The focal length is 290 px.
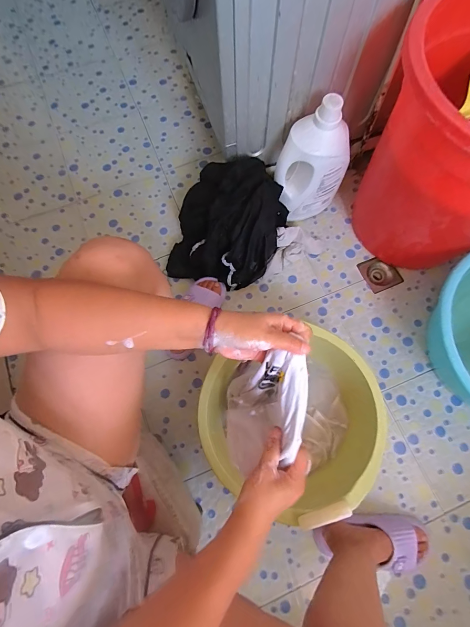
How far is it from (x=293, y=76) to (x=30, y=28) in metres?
1.28

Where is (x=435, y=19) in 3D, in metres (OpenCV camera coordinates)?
(0.370, -0.545, 0.543)

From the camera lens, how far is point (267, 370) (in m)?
0.37

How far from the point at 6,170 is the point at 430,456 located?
1.53 m

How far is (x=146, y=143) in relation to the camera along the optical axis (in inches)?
40.48

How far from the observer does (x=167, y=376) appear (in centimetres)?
79.7

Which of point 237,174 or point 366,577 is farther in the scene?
point 237,174

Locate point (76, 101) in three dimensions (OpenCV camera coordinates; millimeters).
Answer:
(-582, -778, 1077)

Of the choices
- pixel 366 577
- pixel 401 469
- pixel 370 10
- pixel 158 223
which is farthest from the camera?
pixel 158 223

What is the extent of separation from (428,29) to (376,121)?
0.793 feet

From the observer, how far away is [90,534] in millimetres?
283

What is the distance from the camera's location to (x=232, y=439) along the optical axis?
45.3 cm

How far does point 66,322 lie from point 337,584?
574 millimetres

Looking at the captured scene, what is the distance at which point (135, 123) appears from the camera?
104.8 centimetres

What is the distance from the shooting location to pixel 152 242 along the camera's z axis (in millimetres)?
909

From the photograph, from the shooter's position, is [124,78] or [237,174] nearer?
[237,174]

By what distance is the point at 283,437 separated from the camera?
14.41 inches

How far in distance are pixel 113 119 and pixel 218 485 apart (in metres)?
1.23

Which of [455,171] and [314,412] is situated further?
[314,412]

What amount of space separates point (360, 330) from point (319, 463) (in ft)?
1.21

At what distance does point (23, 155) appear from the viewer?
3.324 ft

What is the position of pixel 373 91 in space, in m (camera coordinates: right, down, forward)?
(0.338, -0.543, 0.719)

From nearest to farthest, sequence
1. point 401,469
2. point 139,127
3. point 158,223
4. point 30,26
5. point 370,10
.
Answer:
1. point 370,10
2. point 401,469
3. point 158,223
4. point 139,127
5. point 30,26
